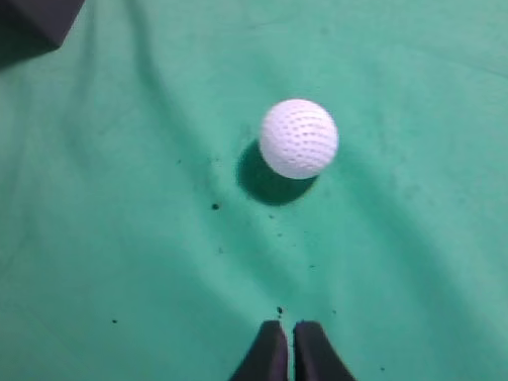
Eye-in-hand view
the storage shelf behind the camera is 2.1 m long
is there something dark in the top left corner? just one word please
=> yes
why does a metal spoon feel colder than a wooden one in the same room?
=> metal conducts heat away from your hand faster than wood does.
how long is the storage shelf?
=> 2.1 m
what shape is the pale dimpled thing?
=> round, like a sphere
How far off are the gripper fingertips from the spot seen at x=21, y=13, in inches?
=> roughly 9.2in
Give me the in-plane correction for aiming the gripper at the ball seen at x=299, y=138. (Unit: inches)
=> Shift it 0.4in right and 0.3in up.
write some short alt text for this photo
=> a white dimpled ball sits on a green surface marked with small dark specks.
